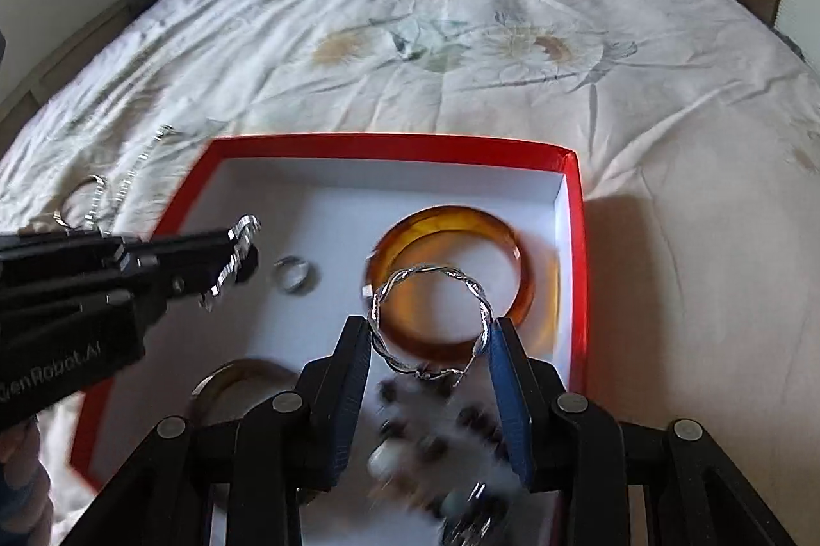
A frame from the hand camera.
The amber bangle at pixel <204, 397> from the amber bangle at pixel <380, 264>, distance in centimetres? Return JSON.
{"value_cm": 10.9}
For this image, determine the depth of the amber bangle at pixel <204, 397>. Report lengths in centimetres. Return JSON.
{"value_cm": 15.1}
